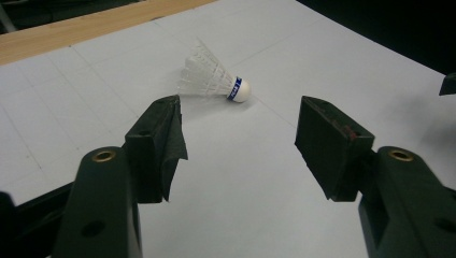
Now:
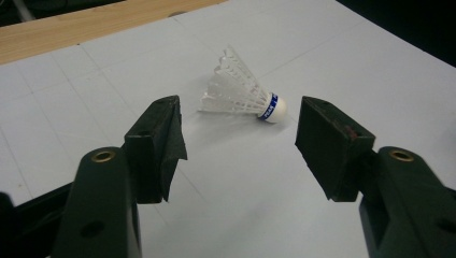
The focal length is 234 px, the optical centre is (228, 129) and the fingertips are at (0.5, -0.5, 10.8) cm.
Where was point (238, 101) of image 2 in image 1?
[209, 85]
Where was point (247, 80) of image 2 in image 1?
[217, 68]
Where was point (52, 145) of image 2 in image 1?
[52, 126]
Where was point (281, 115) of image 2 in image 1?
[245, 94]
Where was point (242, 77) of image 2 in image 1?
[212, 66]
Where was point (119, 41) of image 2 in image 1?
[106, 42]
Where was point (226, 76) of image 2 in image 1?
[199, 66]
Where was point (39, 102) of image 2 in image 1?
[38, 93]
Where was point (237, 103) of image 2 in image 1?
[208, 87]
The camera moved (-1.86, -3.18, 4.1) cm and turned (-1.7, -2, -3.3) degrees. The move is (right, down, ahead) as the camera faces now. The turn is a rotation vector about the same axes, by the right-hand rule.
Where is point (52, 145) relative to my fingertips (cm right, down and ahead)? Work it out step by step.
Match in image 1: (52, 126)
Lens distortion: small
Corrected for the turn = (52, 126) rotated by (1.7, 2, 3.3) degrees = (65, 110)
Disparity in y = 110 - 145 = -35 px
Pixels from centre = 110 - 129 = -19 px
Depth = (focal length * move down - pixels from centre * move ahead) / disparity = (234 * (-3.18) - (-19) * 4.1) / (-35) = (-744.12 - (-77.9)) / (-35) = -666.22 / (-35) = 19.0 cm
Right of the camera ~ -14.5 cm
Down from the camera ~ 1.3 cm
Offset = (right, down, depth) - fingertips = (-14.5, 1.3, 19.0) - (0.5, -0.5, 10.8) = (-15.0, 1.8, 8.2) cm
If I closed now, would that point be between the fingertips? no
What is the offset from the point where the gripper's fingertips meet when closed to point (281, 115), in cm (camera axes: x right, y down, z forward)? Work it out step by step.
Match in image 1: (245, 94)
Lens distortion: small
Corrected for the turn = (245, 94) rotated by (1.7, 2, 3.3) degrees = (256, 88)
Disparity in y = 88 - 115 = -27 px
Pixels from centre = 88 - 129 = -41 px
Depth = (focal length * move down - pixels from centre * move ahead) / disparity = (234 * (-3.18) - (-41) * 4.1) / (-27) = (-744.12 - (-168.1)) / (-27) = -576.02 / (-27) = 21.3 cm
Right of the camera = (x - centre x) * depth / focal length = (281 - 228) * 21.3 / 234 = 4.8 cm
Down from the camera = (y - centre y) * depth / focal length = (115 - 129) * 21.3 / 234 = -1.3 cm
Offset = (right, down, depth) - fingertips = (4.8, -1.3, 21.3) - (0.5, -0.5, 10.8) = (4.3, -0.8, 10.5) cm
If I closed now, would that point be between the fingertips? no
